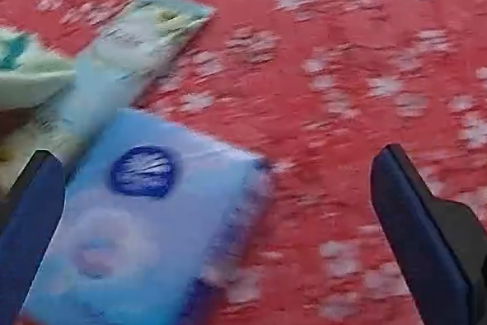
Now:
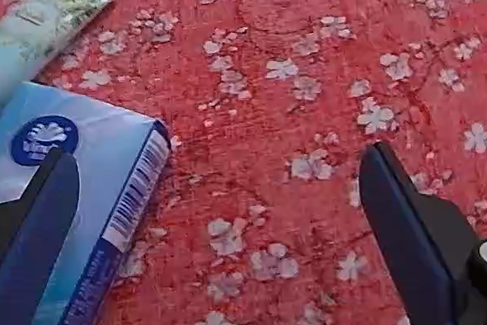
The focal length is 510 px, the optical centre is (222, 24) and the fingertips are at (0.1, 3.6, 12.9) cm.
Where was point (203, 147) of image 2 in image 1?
[313, 168]
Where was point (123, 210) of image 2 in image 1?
[219, 247]
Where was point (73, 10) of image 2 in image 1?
[168, 31]
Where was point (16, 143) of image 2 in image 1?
[111, 174]
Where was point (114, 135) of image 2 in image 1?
[212, 171]
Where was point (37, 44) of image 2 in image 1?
[134, 68]
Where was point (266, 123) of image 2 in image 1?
[374, 141]
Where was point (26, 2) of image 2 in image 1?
[117, 22]
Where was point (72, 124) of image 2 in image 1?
[170, 157]
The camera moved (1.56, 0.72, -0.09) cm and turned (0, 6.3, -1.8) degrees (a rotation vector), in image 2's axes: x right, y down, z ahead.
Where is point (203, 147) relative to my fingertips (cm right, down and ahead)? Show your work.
In image 1: (313, 168)
Lens distortion: small
With the camera's turn undone = (313, 168) rotated by (0, -6.3, 1.8) degrees = (252, 168)
Parallax in x = 252 − 203 = 49 px
Pixels from centre = 252 − 222 = 30 px
Depth = (focal length × move right − pixels from centre × move ahead) ÷ parallax = (510 × 1.56 − 30 × (-0.09)) ÷ 49 = (795.6 − (-2.7)) ÷ 49 = 798.3 ÷ 49 = 16.3 cm
Right of the camera = (x − centre x) × depth ÷ focal length = (203 − 222) × 16.3 ÷ 510 = -0.6 cm
Down from the camera = (y − centre y) × depth ÷ focal length = (147 − 24) × 16.3 ÷ 510 = 3.9 cm
Offset = (right, down, depth) − fingertips = (-0.6, 3.9, 16.3) − (0.1, 3.6, 12.9) = (-0.7, 0.3, 3.4) cm
Between the fingers? no
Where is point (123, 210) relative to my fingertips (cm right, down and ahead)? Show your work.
In image 1: (219, 247)
Lens distortion: too large to triangulate
Estimated depth ≈ 12.5 cm
Right of the camera ≈ -2.6 cm
Down from the camera ≈ 4.9 cm
Offset = (right, down, depth) − fingertips = (-2.6, 4.9, 12.5) − (0.1, 3.6, 12.9) = (-2.7, 1.3, -0.4) cm
Between the fingers? maybe
